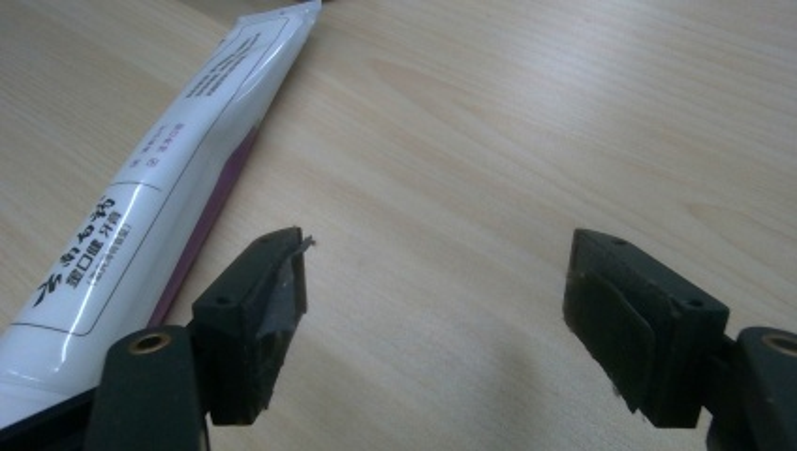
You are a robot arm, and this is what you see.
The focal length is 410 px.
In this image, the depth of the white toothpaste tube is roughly 11 centimeters.
